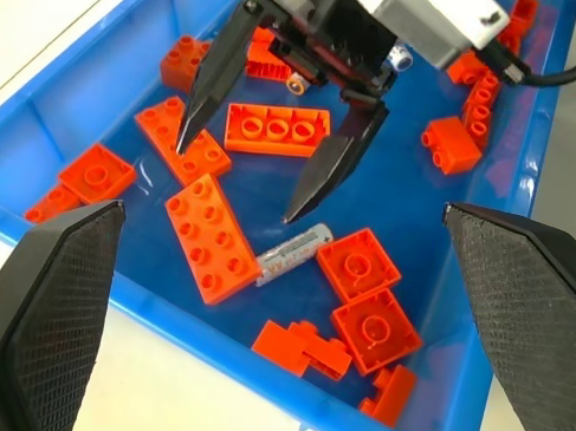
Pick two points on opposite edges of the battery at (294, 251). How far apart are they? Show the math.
Physical size: about 4.0 cm
Edge pixels: (259, 271), (331, 232)
Size in the image = sqrt((331 - 259)^2 + (271 - 232)^2) = 82 px
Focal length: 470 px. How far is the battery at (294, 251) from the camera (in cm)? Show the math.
Distance = focal length * physical size / size in the image = 470 * 4.0 / 82 = 22.9 cm
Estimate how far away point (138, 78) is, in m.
0.284
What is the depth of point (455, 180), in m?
0.262
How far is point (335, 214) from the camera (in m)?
0.249
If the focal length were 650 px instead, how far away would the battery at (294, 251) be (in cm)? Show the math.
Distance = focal length * physical size / size in the image = 650 * 4.0 / 82 = 31.7 cm
